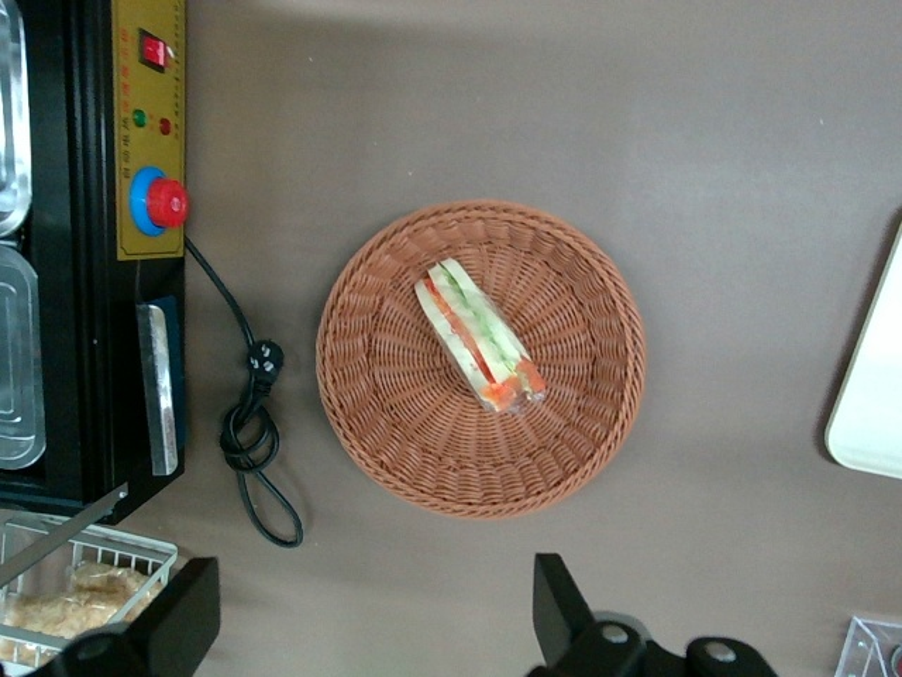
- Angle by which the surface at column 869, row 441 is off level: 0 degrees
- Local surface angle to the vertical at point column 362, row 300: 32 degrees
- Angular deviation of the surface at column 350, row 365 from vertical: 34 degrees
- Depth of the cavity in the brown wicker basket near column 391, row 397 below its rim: 4.1 centimetres
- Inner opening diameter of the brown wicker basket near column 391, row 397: 27.3 centimetres
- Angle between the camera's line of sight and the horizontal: 79 degrees
